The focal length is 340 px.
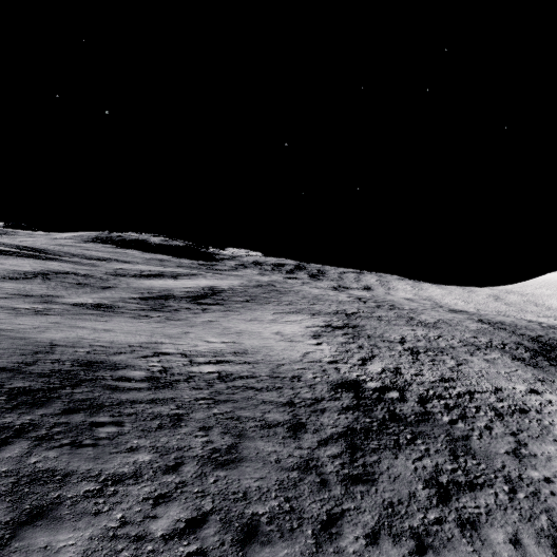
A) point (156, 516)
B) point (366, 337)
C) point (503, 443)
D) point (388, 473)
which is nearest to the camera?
point (156, 516)

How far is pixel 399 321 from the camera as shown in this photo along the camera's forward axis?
147ft

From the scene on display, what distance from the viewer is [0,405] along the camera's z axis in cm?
990

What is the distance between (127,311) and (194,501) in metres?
23.3

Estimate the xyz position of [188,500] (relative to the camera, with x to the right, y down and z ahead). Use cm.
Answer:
(-206, 515, 760)

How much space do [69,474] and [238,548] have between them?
13.9 ft

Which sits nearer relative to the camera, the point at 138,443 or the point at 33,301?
the point at 138,443

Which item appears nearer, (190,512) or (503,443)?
(190,512)

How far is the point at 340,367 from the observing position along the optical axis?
21.5 m

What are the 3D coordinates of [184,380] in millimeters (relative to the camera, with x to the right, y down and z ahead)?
(-4147, 4594, 14872)

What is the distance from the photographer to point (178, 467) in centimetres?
872

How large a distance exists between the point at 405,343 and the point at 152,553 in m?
31.0

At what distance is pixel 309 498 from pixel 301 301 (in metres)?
42.9

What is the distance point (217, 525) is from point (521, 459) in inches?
499

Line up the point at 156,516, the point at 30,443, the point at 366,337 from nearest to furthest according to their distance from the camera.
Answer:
the point at 156,516
the point at 30,443
the point at 366,337

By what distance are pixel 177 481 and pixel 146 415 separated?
11.8ft

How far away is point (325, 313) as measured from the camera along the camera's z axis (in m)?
44.3

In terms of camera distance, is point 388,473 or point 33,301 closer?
point 388,473

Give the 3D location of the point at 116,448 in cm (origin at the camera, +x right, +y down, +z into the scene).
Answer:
(-434, 464, 901)

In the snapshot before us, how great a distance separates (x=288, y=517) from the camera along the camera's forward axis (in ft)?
25.4

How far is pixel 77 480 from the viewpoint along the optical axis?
753 centimetres

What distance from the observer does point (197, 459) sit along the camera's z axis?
9273mm

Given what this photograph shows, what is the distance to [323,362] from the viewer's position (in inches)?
872
